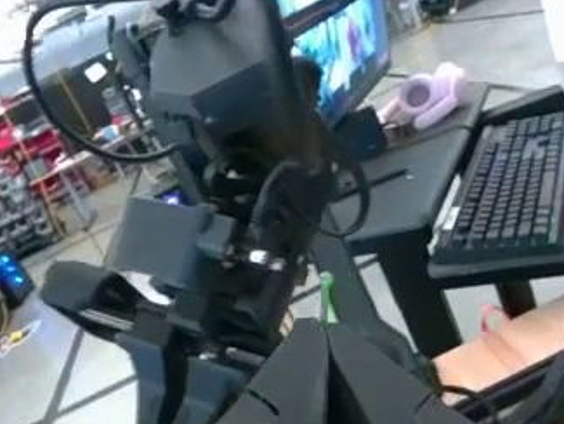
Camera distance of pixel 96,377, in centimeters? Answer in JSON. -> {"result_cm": 301.9}
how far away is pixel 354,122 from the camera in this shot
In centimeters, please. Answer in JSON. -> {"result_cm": 107.0}
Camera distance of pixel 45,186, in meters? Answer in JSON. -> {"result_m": 5.075}
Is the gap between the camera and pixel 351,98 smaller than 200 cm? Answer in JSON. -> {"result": true}
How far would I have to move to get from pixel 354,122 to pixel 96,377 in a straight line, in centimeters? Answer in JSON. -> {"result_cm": 251.2}
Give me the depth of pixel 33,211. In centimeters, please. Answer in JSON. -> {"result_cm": 507.4}
